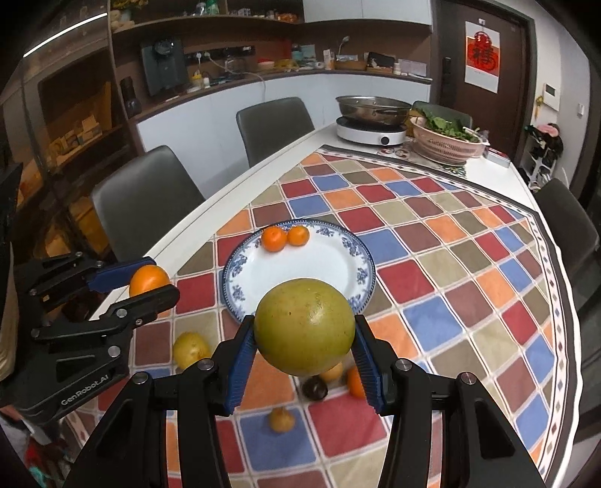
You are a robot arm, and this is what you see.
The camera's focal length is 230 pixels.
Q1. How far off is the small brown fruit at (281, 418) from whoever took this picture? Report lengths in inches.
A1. Roughly 7.2 inches

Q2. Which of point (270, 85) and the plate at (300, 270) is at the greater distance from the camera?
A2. Point (270, 85)

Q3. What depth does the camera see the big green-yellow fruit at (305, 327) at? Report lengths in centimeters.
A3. Roughly 8.7 centimeters

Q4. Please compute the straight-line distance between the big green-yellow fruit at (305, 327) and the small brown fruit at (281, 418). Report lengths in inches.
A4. Roughly 6.3 inches

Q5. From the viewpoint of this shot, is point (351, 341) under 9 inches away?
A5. Yep

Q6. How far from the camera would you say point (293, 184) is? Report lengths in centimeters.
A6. Roughly 51.3 centimeters

